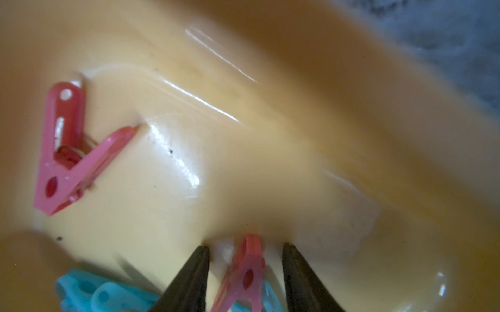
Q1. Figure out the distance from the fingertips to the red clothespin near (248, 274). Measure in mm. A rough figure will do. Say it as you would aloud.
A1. Ten millimetres.

